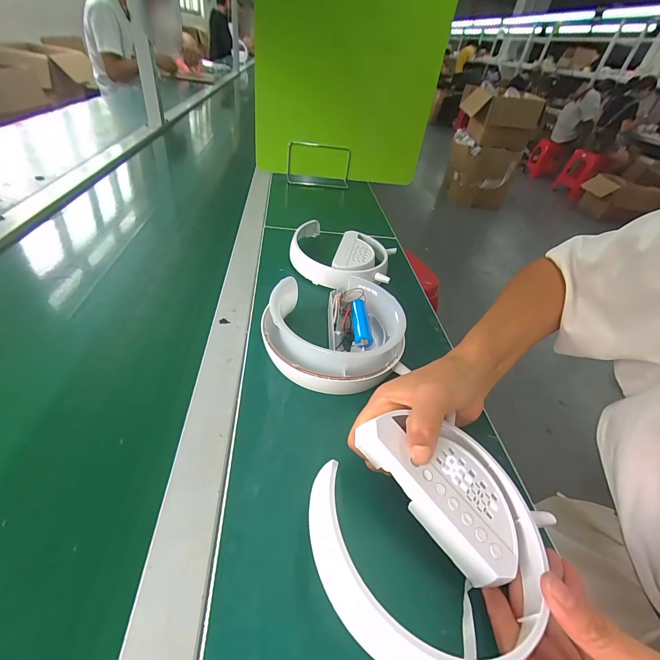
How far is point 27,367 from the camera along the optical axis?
0.57 meters

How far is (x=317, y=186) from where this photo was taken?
2.674 ft

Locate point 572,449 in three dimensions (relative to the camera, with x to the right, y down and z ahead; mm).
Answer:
(925, 456, 1264)

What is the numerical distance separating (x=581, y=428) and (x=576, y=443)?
0.07 metres

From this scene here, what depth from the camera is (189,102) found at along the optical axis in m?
2.30

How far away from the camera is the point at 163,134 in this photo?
1092 mm

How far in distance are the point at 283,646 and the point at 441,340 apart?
0.33 metres

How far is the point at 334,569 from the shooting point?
18.0 cm

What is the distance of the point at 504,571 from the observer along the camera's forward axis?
201 mm

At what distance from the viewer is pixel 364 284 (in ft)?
1.31

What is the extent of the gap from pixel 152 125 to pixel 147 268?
472mm

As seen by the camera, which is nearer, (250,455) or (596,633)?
(596,633)

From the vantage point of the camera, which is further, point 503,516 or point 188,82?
point 188,82

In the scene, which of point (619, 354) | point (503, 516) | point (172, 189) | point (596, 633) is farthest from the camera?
point (172, 189)

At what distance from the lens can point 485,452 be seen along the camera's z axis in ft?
0.82

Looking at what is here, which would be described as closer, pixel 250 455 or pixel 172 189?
pixel 250 455

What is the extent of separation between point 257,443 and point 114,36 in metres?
2.64

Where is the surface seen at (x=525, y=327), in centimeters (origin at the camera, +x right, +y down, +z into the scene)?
(18.4, -0.2, 31.2)

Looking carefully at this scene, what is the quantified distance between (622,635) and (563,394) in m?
1.54

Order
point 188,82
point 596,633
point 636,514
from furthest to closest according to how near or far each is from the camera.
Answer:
point 188,82 > point 636,514 > point 596,633

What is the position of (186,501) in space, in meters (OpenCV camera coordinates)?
(-0.102, 0.122, 0.238)

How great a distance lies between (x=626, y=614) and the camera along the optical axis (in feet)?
0.89

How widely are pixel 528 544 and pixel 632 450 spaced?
0.364 feet
